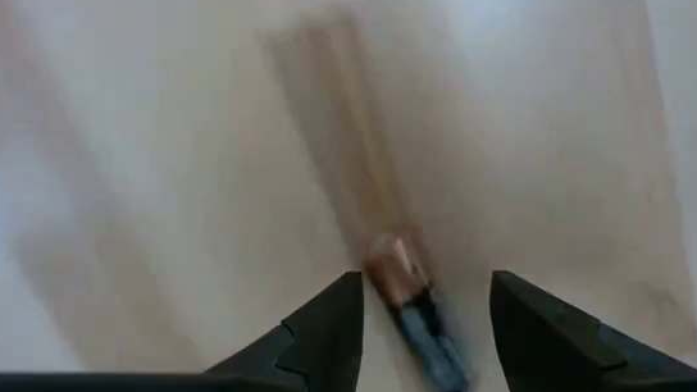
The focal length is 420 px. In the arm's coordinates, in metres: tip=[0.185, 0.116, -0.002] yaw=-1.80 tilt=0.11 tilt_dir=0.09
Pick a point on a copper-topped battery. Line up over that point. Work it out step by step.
Copper-topped battery: pixel (413, 313)
Going straight down, the gripper lands at: (425, 278)
Gap right in the picture ~ -0.004 m
Gap up in the picture ~ -0.011 m
Picture right, in the arm's axes = (cos(yaw), sin(yaw)) = (cos(-1.80), sin(-1.80)) = (-0.227, -0.974)
Picture up, in the arm's axes = (-sin(yaw), cos(yaw)) = (0.974, -0.227)
Move = gap right * picture right + gap up * picture up = -0.004 * (-0.227, -0.974) + (-0.011) * (0.974, -0.227) = (-0.010, 0.006) m
New position = tip + move = (0.185, 0.116) + (-0.010, 0.006) = (0.175, 0.122) m
Distance to move = sqrt((-0.010)**2 + 0.006**2) = 0.012 m
Lined up already (within 0.02 m)? 0.012 < 0.02, so yes
